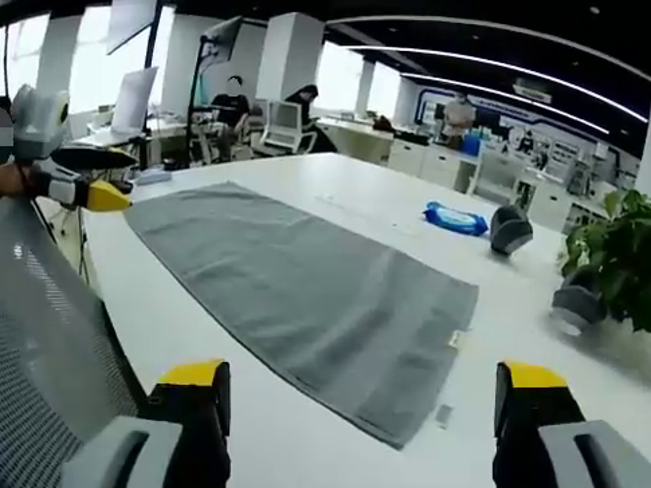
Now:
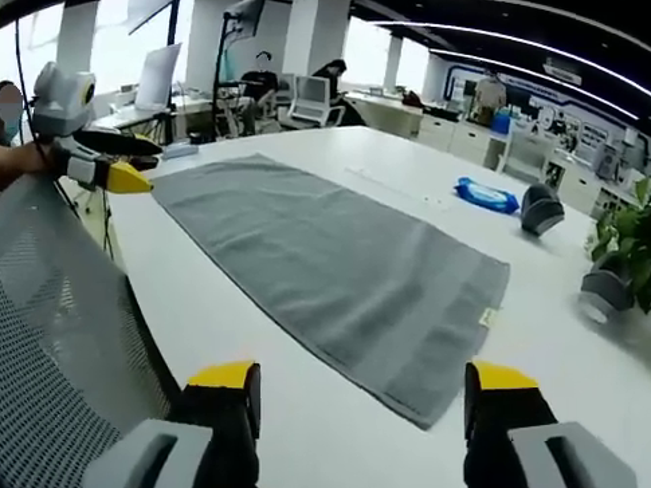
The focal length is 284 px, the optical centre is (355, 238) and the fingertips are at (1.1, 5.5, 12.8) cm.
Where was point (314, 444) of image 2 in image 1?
[288, 464]
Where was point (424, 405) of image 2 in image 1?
[396, 426]
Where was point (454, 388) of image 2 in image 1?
[424, 410]
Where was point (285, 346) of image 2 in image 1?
[256, 370]
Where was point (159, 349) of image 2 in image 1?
[134, 373]
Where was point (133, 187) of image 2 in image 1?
[113, 205]
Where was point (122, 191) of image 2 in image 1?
[102, 209]
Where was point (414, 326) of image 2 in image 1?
[383, 350]
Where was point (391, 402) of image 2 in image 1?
[363, 424]
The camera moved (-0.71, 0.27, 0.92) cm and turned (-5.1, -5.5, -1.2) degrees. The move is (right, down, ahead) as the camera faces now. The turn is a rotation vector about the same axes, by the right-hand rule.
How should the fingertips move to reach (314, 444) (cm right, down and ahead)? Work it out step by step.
Same point in image 1: (288, 464)
Lens distortion: too large to triangulate
Depth by eye ≈ 18.0 cm
Right of the camera ≈ -3.2 cm
Down from the camera ≈ 16.4 cm
Offset = (right, down, depth) - fingertips = (-3.2, 16.4, 18.0) - (1.1, 5.5, 12.8) = (-4.3, 10.9, 5.2) cm
Between the fingers? no
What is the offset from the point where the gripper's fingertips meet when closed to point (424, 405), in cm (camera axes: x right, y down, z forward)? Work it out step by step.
Same point in image 1: (396, 426)
Lens distortion: too large to triangulate
Depth by eye ≈ 22.1 cm
Right of the camera ≈ 6.3 cm
Down from the camera ≈ 15.3 cm
Offset = (right, down, depth) - fingertips = (6.3, 15.3, 22.1) - (1.1, 5.5, 12.8) = (5.2, 9.8, 9.3) cm
Between the fingers? no
